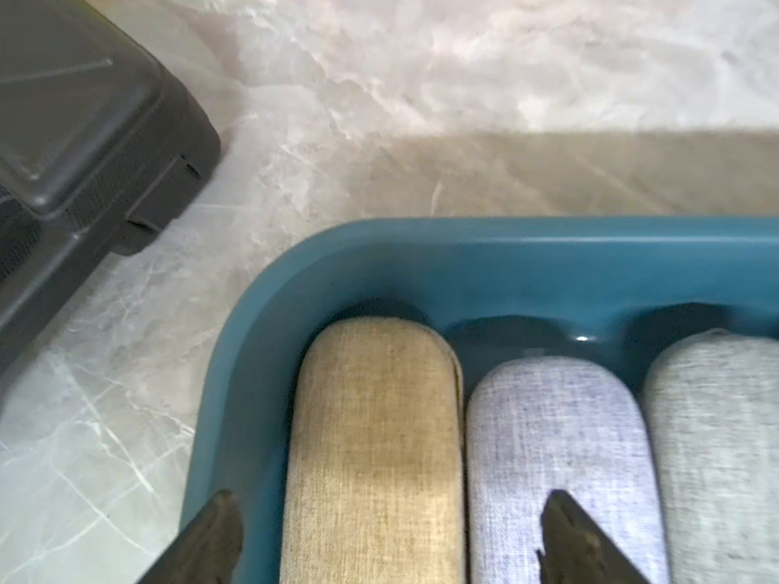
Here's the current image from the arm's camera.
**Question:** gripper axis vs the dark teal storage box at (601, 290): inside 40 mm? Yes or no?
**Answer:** no

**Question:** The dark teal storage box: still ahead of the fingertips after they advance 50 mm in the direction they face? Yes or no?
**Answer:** yes

